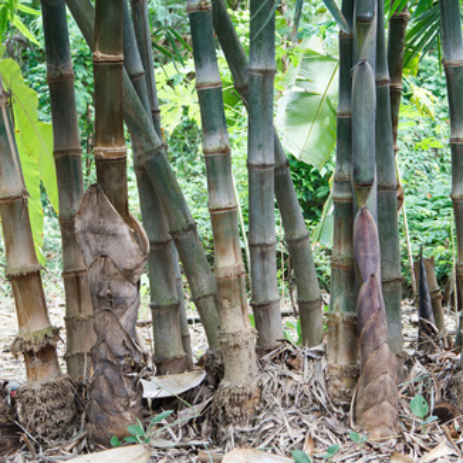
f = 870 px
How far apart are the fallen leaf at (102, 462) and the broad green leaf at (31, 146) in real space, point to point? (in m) The fallen leaf at (102, 462) and the broad green leaf at (31, 146) are 1.71m apart.
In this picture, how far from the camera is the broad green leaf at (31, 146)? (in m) The broad green leaf at (31, 146) has a depth from the camera of 3.92m.
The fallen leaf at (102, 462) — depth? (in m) The distance between the lens and the fallen leaf at (102, 462) is 2.79m.
